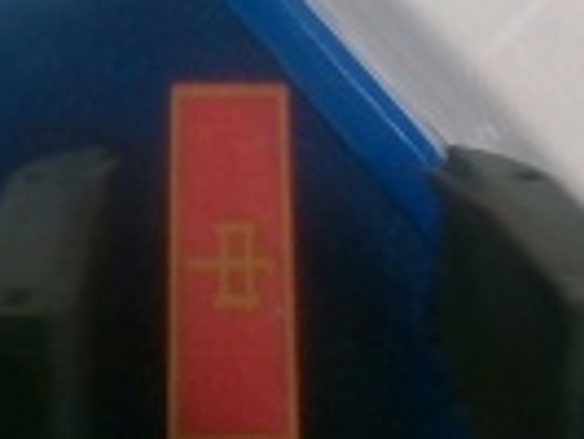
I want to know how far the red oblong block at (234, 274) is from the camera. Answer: 0.088 m.
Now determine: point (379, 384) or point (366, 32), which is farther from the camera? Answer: Point (366, 32).
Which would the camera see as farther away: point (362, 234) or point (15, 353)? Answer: Point (362, 234).
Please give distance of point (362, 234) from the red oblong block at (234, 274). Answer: 0.040 m.
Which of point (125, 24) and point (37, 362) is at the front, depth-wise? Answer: Point (37, 362).
